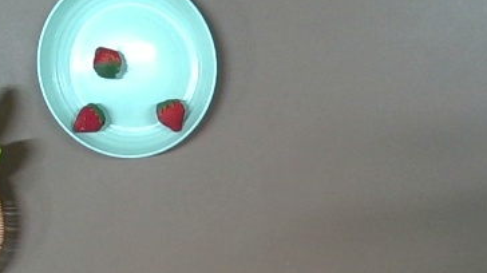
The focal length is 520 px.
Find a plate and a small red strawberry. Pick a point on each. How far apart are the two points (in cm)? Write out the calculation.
Plate: at (129, 12), depth ≈ 56.9 cm
Small red strawberry: at (170, 110), depth ≈ 57.0 cm
Offset across the image ≈ 11.7 cm
Depth offset = 57.0 − 56.9 = 0.1 cm
Distance = √(offset across the image² + depth offset²) = √(11.7² + 0.1²) = 11.7 cm
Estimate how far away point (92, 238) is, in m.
0.641
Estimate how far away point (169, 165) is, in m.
0.614
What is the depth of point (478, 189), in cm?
60.4
